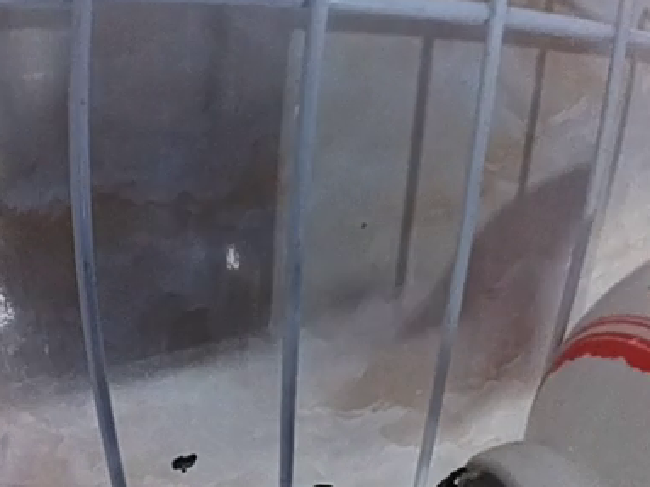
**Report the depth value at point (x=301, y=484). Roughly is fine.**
15 centimeters or so.

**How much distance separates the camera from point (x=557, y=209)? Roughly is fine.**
Looks like 14 centimeters.

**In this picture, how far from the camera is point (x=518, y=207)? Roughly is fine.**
Around 14 centimeters.

